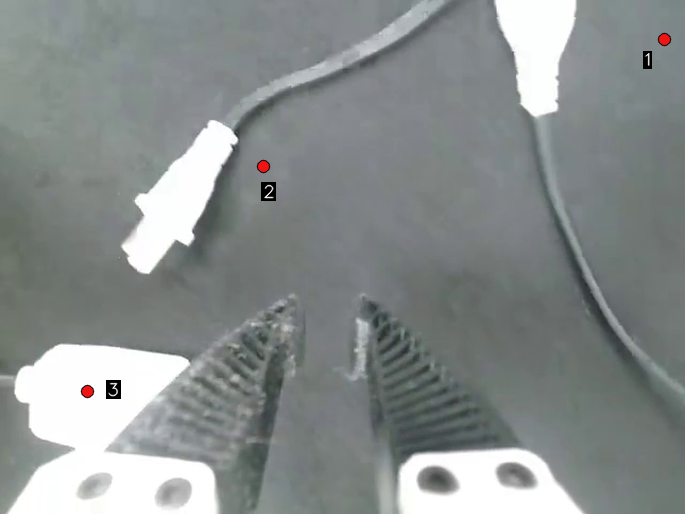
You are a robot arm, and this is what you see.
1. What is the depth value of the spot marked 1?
16.6 centimeters.
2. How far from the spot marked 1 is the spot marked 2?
14.4 centimeters.
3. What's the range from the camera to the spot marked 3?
18.0 centimeters.
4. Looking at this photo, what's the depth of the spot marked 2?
16.9 centimeters.
